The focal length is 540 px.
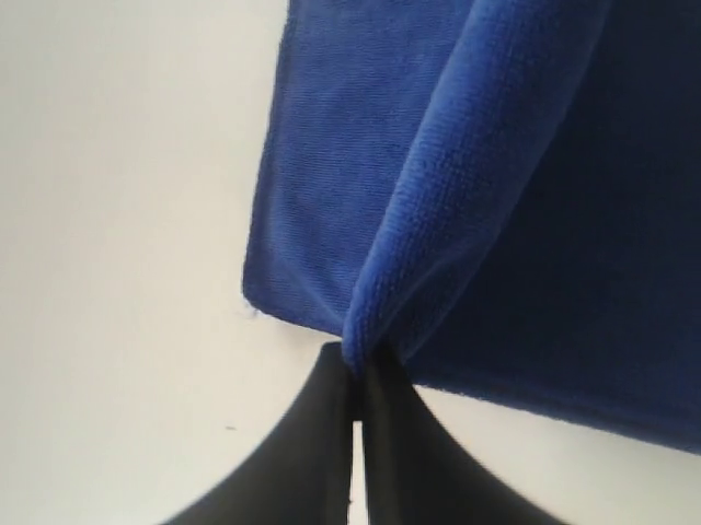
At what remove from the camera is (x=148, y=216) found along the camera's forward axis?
300 mm

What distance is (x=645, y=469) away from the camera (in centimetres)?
16.2

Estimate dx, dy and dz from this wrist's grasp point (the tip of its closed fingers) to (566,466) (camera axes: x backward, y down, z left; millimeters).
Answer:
(-53, 41, -68)

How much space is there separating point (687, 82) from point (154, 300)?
0.254 m

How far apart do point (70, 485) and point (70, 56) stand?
267 millimetres

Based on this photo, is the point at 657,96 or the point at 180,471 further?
the point at 180,471

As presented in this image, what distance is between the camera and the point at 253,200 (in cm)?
23.6

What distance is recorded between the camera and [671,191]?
0.159 m

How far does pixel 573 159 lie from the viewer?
0.168m

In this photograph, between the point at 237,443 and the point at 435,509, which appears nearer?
the point at 435,509

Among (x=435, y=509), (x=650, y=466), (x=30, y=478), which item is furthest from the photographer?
(x=30, y=478)

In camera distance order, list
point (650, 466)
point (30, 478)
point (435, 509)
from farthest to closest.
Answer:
point (30, 478) → point (650, 466) → point (435, 509)

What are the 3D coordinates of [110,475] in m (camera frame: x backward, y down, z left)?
(-0.295, 0.129, 0.129)

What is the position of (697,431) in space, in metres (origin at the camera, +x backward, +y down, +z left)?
(-0.151, 0.054, -0.097)

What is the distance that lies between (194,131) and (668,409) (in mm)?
241

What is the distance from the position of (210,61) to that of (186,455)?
0.655 feet

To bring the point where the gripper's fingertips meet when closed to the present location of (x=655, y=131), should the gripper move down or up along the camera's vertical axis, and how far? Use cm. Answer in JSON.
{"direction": "up", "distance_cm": 6.4}

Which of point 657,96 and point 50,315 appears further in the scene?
point 50,315

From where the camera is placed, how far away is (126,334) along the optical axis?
0.986 feet

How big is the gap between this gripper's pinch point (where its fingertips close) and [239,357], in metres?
0.147

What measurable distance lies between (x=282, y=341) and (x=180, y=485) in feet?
0.311

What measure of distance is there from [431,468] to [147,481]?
0.840 feet

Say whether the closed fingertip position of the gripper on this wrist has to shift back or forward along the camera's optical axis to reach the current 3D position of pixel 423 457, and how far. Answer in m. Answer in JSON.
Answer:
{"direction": "back", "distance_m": 0.046}

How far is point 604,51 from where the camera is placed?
0.168 metres

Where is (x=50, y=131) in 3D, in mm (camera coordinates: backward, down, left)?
(-363, -71, 198)

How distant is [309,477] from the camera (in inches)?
2.71

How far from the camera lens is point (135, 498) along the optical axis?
283mm
